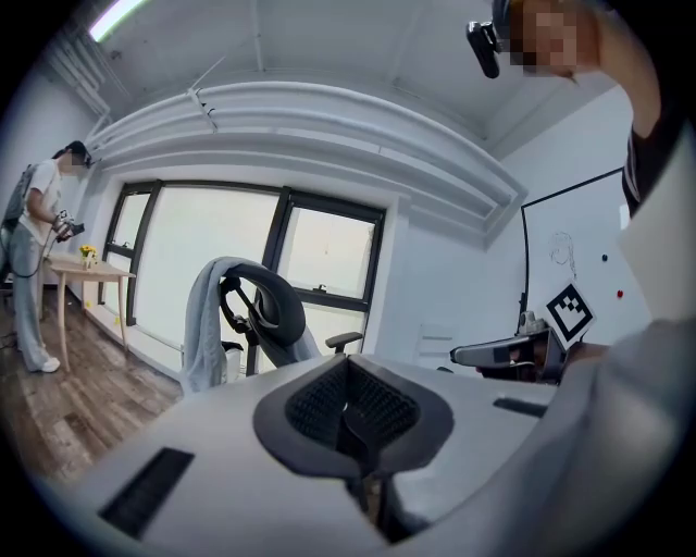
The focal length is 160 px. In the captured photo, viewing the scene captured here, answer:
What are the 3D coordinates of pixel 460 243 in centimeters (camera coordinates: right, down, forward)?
(103.2, -30.4, 132.4)

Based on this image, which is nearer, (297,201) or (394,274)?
(394,274)

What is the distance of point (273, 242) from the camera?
4.213ft

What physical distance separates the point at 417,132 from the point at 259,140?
1212 millimetres

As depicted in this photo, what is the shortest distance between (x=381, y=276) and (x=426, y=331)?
57.2cm

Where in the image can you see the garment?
(201,321)

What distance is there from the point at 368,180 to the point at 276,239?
0.886 meters

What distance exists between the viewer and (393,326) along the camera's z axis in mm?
1141

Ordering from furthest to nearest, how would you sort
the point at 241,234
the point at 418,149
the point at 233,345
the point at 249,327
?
1. the point at 241,234
2. the point at 233,345
3. the point at 418,149
4. the point at 249,327

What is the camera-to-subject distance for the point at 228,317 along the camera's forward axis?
30.8cm

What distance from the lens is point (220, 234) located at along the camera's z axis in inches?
50.70

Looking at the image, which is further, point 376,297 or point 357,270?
point 357,270

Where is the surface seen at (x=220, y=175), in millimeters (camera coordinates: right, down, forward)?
(-1186, -938, 1165)

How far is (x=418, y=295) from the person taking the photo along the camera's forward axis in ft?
3.975

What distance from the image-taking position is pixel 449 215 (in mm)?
1326

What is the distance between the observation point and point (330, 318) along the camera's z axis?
139.6cm

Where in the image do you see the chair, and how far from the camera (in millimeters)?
(265, 317), 285 millimeters

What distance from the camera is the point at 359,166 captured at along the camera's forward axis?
1205 millimetres

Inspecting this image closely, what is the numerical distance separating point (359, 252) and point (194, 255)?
5.212 ft
